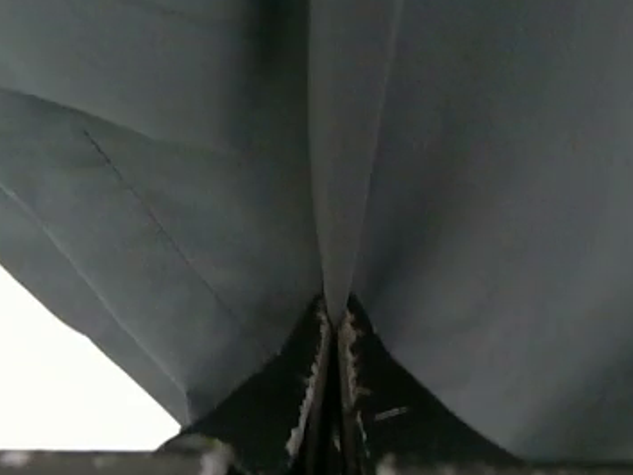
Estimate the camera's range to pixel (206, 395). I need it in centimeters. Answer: 15.9 centimeters
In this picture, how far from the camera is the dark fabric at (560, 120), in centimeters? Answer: 14.2 centimeters
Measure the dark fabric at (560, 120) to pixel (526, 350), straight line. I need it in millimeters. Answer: 59 millimeters
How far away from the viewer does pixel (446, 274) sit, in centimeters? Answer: 15.7 centimeters
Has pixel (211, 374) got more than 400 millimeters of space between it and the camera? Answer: no
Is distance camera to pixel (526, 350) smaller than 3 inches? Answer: no
